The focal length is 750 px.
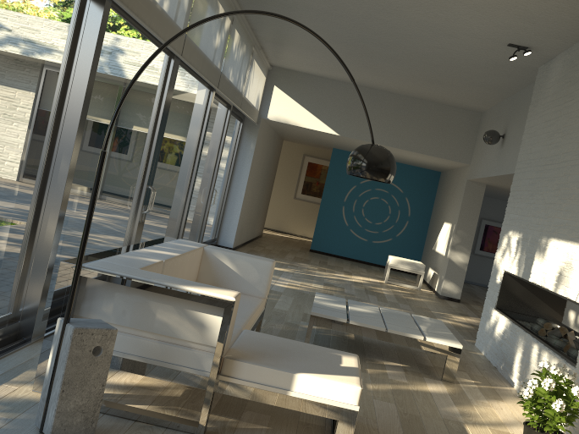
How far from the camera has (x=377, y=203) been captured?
15.4 m

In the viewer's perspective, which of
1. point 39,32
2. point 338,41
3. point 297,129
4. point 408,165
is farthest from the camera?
point 408,165

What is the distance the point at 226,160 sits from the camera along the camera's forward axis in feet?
37.7

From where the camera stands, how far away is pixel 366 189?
15.4 metres

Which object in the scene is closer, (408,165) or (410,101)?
(410,101)

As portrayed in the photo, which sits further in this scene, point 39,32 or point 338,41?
point 338,41

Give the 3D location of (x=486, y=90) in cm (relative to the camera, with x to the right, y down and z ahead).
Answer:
(261, -169, 982)

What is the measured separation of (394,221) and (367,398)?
1070 cm

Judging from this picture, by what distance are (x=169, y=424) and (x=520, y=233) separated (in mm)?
4580

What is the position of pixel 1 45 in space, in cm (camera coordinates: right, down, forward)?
(-136, -81, 361)

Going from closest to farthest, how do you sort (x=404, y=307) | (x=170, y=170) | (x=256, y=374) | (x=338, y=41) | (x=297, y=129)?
(x=256, y=374) → (x=170, y=170) → (x=338, y=41) → (x=404, y=307) → (x=297, y=129)

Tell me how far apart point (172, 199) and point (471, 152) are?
235 inches

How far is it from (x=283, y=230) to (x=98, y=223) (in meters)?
14.0

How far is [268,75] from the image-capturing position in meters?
12.0

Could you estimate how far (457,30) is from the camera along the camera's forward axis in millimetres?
7148

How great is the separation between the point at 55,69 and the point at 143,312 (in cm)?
156

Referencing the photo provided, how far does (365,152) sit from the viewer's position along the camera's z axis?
4093 millimetres

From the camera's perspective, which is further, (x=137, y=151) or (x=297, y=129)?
(x=297, y=129)

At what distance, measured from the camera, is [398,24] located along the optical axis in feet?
24.4

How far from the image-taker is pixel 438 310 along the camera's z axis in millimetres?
10287

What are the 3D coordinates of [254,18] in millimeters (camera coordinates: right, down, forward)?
(-407, -2318, 8751)

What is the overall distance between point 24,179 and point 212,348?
58.6 inches

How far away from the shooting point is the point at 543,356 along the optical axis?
5.62m
